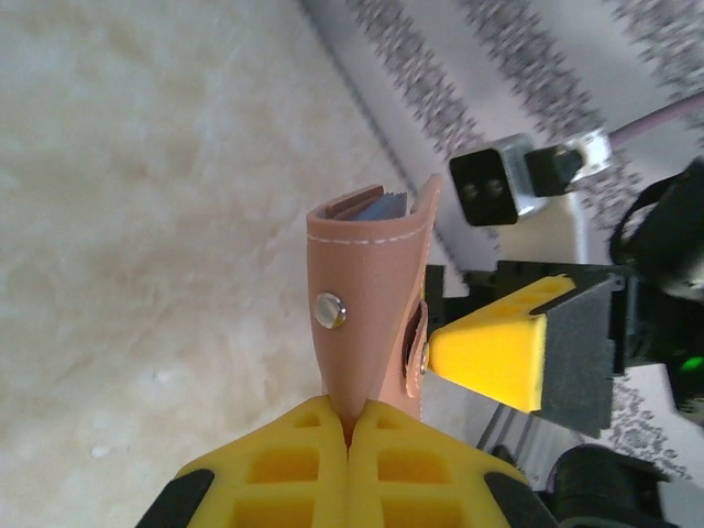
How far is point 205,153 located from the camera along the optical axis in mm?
373

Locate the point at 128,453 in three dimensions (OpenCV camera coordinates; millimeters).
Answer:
(-117, 101, 232)

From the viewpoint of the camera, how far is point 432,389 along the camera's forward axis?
44.9cm

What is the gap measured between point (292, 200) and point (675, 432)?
23.49 inches

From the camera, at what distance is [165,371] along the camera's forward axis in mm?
266

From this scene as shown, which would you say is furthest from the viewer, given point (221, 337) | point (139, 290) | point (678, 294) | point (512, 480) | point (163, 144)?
point (163, 144)

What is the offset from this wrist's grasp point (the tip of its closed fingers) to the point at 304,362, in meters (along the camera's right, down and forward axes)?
(-0.033, 0.041, 0.252)

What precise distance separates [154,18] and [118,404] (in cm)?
35.7

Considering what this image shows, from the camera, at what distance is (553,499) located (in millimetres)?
339

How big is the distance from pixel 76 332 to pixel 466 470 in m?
0.24

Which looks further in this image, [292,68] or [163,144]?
[292,68]

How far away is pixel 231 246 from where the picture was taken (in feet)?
1.14

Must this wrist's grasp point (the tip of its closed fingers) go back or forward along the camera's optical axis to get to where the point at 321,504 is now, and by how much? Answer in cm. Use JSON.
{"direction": "back", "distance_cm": 3.7}

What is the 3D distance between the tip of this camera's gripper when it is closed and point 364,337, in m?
0.03

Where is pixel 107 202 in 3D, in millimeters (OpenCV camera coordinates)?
(-160, -44, 289)

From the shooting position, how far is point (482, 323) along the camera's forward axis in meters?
0.15

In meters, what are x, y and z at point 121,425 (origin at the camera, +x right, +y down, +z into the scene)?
(-0.123, 0.087, 0.236)

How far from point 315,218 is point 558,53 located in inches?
23.80

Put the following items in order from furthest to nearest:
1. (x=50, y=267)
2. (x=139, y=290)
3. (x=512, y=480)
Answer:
(x=139, y=290)
(x=50, y=267)
(x=512, y=480)

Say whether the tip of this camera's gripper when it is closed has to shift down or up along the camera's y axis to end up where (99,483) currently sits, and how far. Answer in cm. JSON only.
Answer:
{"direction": "down", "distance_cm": 7.5}

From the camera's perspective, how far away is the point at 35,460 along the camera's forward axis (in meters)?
0.20

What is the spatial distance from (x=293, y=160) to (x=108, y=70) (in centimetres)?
18.3

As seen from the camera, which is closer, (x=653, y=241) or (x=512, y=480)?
(x=512, y=480)

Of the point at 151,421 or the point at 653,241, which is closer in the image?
the point at 653,241

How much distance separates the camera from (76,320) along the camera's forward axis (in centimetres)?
24.4

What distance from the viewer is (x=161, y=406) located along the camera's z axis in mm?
255

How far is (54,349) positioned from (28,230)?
0.238ft
